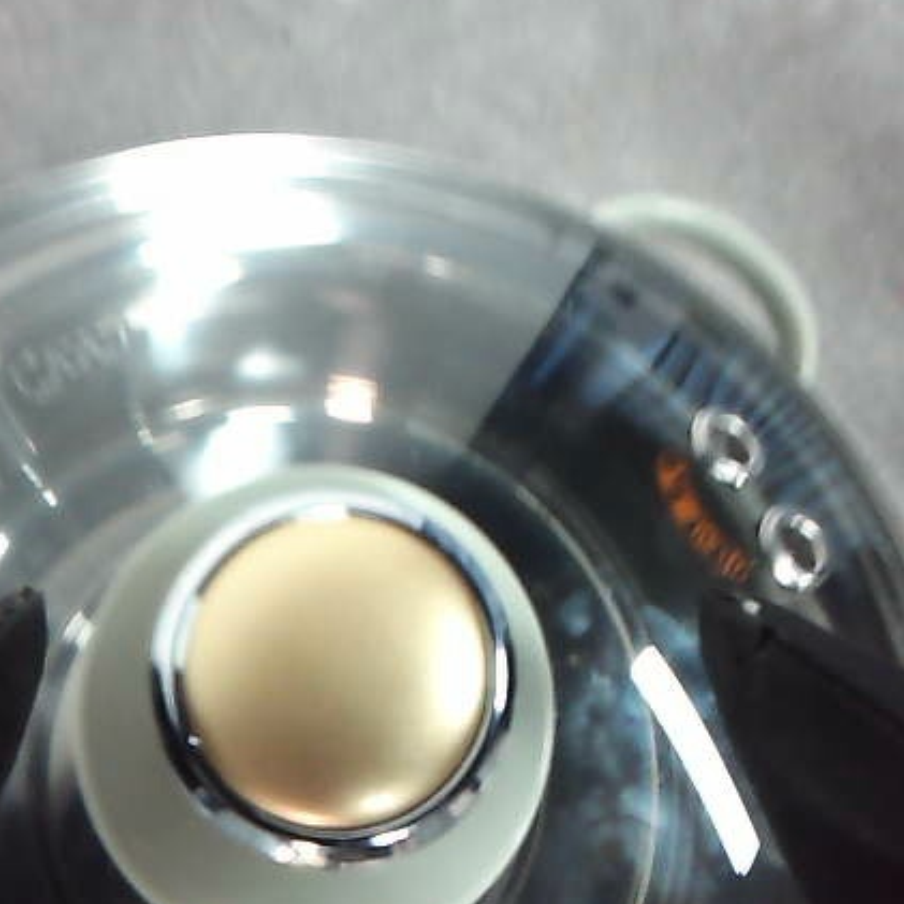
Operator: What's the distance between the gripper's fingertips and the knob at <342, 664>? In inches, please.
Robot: I estimate 0.4 inches.
